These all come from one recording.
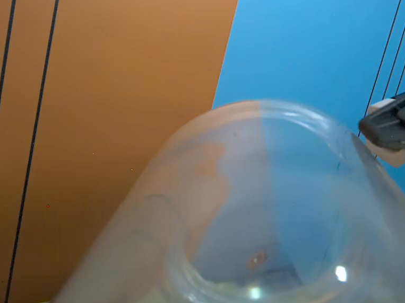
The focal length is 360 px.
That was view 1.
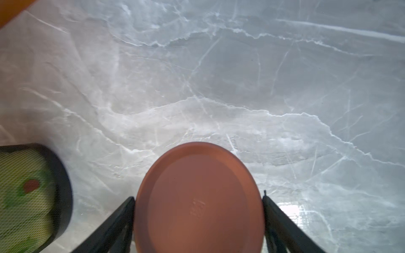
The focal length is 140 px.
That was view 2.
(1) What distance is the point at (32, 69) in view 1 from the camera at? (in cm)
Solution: 40.1
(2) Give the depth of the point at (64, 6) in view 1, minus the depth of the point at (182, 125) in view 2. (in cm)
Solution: 18.1
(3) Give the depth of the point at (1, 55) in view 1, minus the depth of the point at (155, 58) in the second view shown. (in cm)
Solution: 17.8
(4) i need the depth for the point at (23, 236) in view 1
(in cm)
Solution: 47.9
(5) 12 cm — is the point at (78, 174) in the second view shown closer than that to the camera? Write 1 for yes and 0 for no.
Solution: 0
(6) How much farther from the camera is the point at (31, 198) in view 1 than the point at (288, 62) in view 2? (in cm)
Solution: 29.8
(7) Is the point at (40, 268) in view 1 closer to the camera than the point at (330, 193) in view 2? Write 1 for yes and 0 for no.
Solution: 0
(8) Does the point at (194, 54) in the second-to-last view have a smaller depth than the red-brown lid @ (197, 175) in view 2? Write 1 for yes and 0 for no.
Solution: 0
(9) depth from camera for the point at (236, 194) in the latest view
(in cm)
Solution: 8.4
